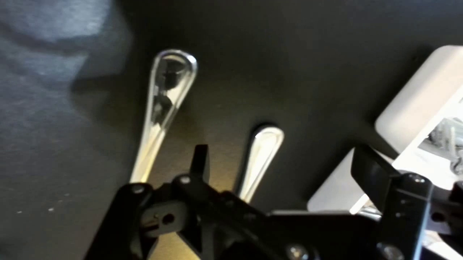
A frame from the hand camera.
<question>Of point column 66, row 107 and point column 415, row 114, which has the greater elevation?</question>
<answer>point column 415, row 114</answer>
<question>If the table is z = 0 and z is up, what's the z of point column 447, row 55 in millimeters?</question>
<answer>20 mm</answer>
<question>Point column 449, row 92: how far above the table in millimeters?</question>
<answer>42 mm</answer>
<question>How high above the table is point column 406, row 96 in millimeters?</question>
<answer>15 mm</answer>
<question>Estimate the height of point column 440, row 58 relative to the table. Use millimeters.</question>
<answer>18 mm</answer>
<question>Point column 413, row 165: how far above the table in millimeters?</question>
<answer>26 mm</answer>
